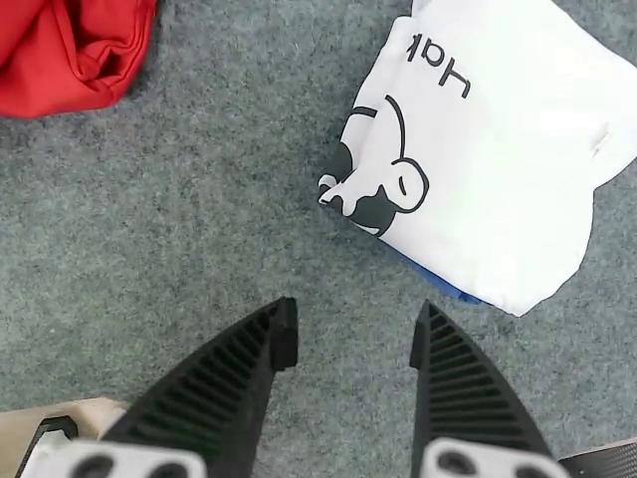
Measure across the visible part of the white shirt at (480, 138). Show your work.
Physical size ≈ 14.0 cm
Opposite edges: (365, 78), (594, 197)
Size in pixels = sqrt((594 - 365)^2 + (197 - 78)^2) = 258 px
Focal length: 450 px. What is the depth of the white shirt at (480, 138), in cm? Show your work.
Depth = focal length * physical size / size in pixels = 450 * 14.0 / 258 = 24.4 cm
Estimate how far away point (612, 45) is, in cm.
29.1
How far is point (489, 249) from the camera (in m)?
0.24
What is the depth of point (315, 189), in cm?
26.5
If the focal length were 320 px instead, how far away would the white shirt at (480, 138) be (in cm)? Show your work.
Depth = focal length * physical size / size in pixels = 320 * 14.0 / 258 = 17.4 cm
